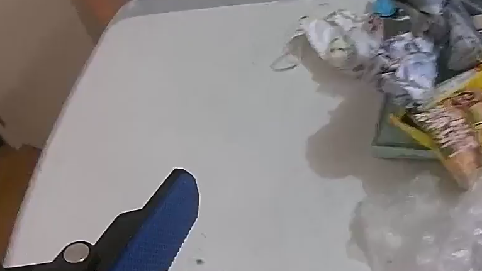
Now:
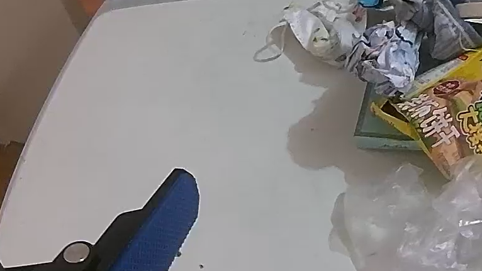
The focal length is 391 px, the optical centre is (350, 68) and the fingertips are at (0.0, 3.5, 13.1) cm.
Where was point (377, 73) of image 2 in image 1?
[396, 85]
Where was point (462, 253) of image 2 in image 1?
[477, 260]
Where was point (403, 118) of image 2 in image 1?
[421, 129]
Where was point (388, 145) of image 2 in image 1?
[405, 154]
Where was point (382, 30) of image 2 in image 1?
[400, 43]
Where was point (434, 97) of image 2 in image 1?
[451, 108]
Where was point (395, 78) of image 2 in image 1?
[414, 90]
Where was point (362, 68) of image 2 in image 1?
[381, 80]
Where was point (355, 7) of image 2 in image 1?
[371, 17]
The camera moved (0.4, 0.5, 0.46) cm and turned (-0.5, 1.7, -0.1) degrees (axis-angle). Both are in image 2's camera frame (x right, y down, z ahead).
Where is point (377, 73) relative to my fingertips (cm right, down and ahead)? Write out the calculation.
Same point in image 1: (396, 85)
Lens distortion: small
Without the rotation = (396, 85) rotated by (0.5, -1.7, 0.1) degrees = (384, 82)
Parallax in y = 82 - 73 = 9 px, too small to triangulate
Estimated depth ≈ 22.3 cm
Right of the camera = (x - centre x) × depth / focal length = (377 - 350) × 22.3 / 391 = 1.5 cm
Down from the camera = (y - centre y) × depth / focal length = (73 - 68) × 22.3 / 391 = 0.3 cm
Offset = (right, down, depth) - fingertips = (1.5, 0.3, 22.3) - (0.0, 3.5, 13.1) = (1.5, -3.2, 9.2) cm
Between the fingers? no
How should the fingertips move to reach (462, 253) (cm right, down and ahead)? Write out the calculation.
Same point in image 1: (477, 260)
Lens distortion: too large to triangulate
Estimated depth ≈ 18.6 cm
Right of the camera ≈ 6.0 cm
Down from the camera ≈ 9.9 cm
Offset = (right, down, depth) - fingertips = (6.0, 9.9, 18.6) - (0.0, 3.5, 13.1) = (6.0, 6.4, 5.5) cm
Between the fingers? no
